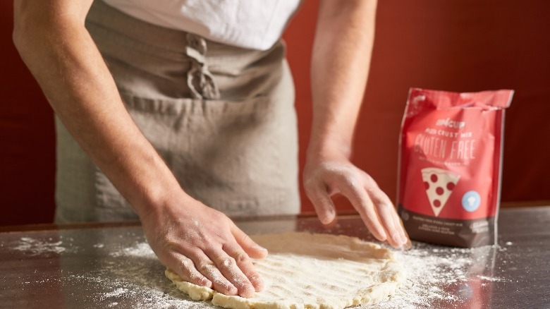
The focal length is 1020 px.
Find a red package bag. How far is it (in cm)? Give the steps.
Position in the image: (452, 166)
Opposite edges: (446, 245), (456, 92)
Size in the image = sqrt((456 - 446)**2 + (245 - 92)**2) = 153 px
Physical size ~ 23.4 cm
Distance from the camera = focal length * physical size / size in the image = 1020 * 23.4 / 153 = 156.0 cm
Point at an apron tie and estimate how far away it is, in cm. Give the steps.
Position in the image: (199, 70)
Opposite edges: (192, 34), (206, 98)
Size in the image = sqrt((206 - 192)**2 + (98 - 34)**2) = 66 px
Physical size ~ 11.1 cm
Distance from the camera = focal length * physical size / size in the image = 1020 * 11.1 / 66 = 171.5 cm
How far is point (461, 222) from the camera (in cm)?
156.5
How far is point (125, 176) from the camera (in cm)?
146.3
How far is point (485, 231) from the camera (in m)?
1.583
